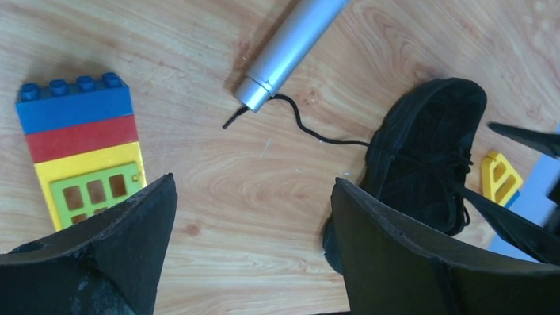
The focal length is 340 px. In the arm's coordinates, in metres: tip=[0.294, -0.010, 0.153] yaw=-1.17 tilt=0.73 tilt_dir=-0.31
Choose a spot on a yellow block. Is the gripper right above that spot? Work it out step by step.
Yellow block: pixel (55, 170)
Where the gripper would land: (159, 106)
Error right in the picture ~ -0.077 m
Error up in the picture ~ -0.025 m
Picture right, in the arm's axes = (cos(yaw), sin(yaw)) = (cos(-1.17), sin(-1.17)) = (0.390, -0.921)
Picture up, in the arm's axes = (-sin(yaw), cos(yaw)) = (0.921, 0.390)
Move = error right * picture right + error up * picture up = -0.077 * (0.390, -0.921) + (-0.025) * (0.921, 0.390) = (-0.053, 0.061) m
New position = tip + move = (0.294, -0.010) + (-0.053, 0.061) = (0.241, 0.051) m
Distance to move = sqrt((-0.053)**2 + 0.061**2) = 0.081 m
Lined up (within 0.02 m)? 0.081 >= 0.02, so no
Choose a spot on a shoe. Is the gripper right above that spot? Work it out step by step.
Shoe: pixel (417, 159)
Where the gripper would land: (159, 106)
Error right in the picture ~ 0.270 m
Error up in the picture ~ -0.082 m
Picture right, in the arm's axes = (cos(yaw), sin(yaw)) = (cos(-1.17), sin(-1.17)) = (0.390, -0.921)
Picture up, in the arm's axes = (-sin(yaw), cos(yaw)) = (0.921, 0.390)
Move = error right * picture right + error up * picture up = 0.270 * (0.390, -0.921) + (-0.082) * (0.921, 0.390) = (0.030, -0.281) m
New position = tip + move = (0.294, -0.010) + (0.030, -0.281) = (0.324, -0.291) m
Distance to move = sqrt(0.030**2 + (-0.281)**2) = 0.283 m
Lined up (within 0.02 m)? 0.283 >= 0.02, so no
